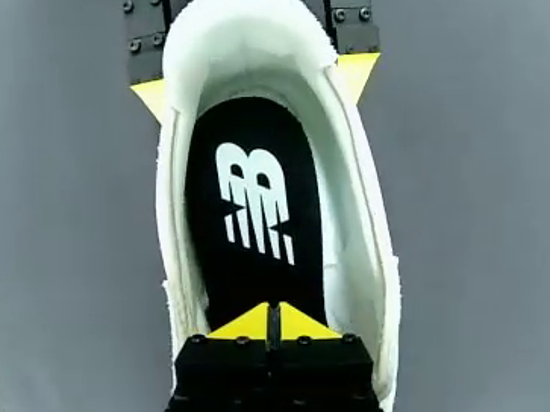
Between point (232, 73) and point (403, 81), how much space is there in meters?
0.127

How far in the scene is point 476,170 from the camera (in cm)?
18.0

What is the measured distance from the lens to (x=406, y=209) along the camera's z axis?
183mm

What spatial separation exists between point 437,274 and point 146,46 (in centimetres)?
21.1

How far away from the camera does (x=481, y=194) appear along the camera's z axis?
0.594ft

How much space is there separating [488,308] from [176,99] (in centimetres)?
23.3

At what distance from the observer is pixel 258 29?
83mm

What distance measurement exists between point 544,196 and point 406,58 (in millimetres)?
151

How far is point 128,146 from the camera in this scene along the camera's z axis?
18.7 cm

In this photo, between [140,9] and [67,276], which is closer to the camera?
[140,9]

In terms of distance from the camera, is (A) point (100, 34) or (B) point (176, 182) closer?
(B) point (176, 182)

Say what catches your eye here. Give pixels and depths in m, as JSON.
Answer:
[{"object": "shoe", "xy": [256, 43], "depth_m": 0.091}, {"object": "black insole", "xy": [253, 194], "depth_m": 0.141}]

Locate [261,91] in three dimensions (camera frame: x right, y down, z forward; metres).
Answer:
(-0.006, -0.048, 0.128)

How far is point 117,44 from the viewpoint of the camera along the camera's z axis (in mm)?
185

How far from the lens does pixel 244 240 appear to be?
14.4 cm

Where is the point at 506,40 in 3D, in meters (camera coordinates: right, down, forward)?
(0.183, -0.127, 0.174)

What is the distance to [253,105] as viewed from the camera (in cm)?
13.5

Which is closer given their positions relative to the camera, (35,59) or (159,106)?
(159,106)
